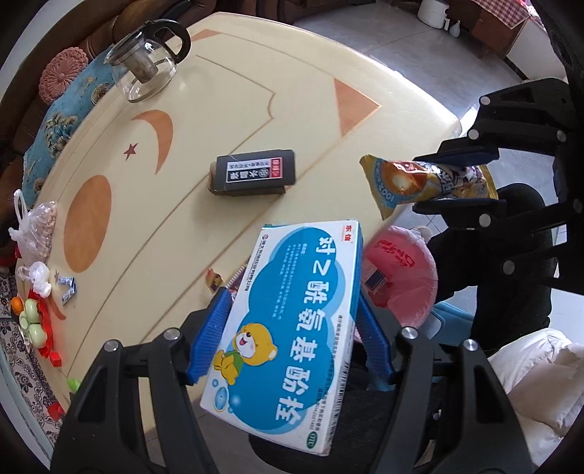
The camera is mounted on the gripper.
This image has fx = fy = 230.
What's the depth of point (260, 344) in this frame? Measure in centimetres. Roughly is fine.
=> 9
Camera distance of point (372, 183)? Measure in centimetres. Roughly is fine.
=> 12
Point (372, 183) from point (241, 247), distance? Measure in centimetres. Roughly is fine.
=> 19
